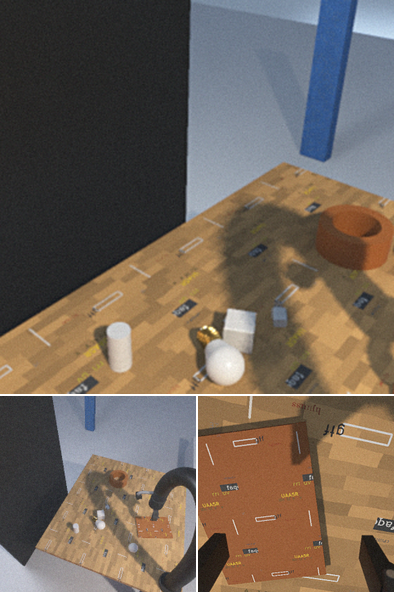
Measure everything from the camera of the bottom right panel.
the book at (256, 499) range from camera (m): 0.18
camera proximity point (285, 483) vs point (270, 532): point (285, 483)
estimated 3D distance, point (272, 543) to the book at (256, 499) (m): 0.05
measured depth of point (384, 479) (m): 0.18
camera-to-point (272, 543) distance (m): 0.21
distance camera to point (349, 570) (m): 0.23
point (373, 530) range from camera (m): 0.20
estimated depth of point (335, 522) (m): 0.20
